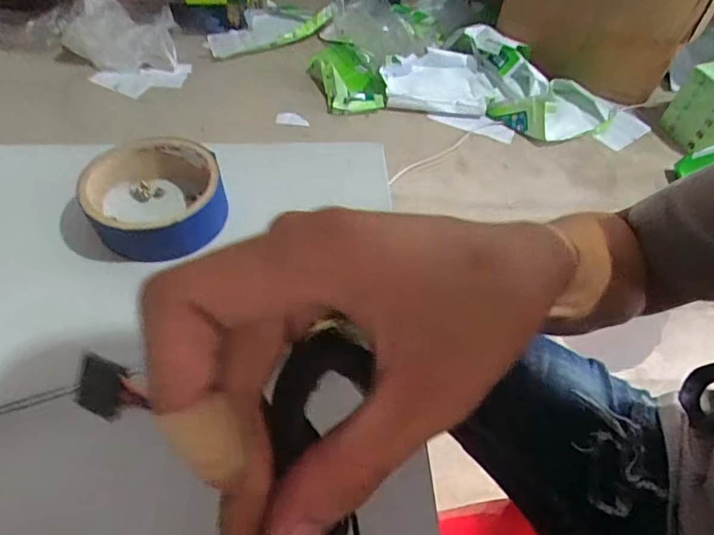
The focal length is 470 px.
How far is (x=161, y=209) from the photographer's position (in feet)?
1.11

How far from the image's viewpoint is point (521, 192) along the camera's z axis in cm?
152.9

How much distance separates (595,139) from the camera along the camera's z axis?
1773mm

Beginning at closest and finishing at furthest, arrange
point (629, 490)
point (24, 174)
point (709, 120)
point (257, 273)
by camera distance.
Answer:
point (257, 273)
point (24, 174)
point (629, 490)
point (709, 120)

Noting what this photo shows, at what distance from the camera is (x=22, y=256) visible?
1.194 ft

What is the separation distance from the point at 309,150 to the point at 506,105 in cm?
166.7

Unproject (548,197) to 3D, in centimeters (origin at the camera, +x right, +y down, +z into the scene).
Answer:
(63.4, -23.2, 156.2)

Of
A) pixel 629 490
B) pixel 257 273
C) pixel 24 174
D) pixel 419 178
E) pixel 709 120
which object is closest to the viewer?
pixel 257 273

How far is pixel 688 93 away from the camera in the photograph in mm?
1874

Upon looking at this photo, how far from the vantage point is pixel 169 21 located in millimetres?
1767

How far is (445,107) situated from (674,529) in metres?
1.64

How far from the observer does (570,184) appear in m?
1.65

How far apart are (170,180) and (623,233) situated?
321 mm

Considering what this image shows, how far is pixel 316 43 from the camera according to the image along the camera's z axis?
6.852 ft

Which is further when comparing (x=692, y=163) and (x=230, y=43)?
(x=230, y=43)

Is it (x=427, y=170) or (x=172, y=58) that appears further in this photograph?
(x=172, y=58)

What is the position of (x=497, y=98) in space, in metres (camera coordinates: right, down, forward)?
(0.551, -0.665, 1.851)

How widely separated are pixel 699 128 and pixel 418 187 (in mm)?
1186

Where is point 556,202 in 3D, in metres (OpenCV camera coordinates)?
(0.674, -0.221, 1.595)

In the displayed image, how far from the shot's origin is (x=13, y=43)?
1886mm

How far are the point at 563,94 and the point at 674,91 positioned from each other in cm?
55.2

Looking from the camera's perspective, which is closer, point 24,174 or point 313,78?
point 24,174

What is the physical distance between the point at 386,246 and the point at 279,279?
0.03 metres
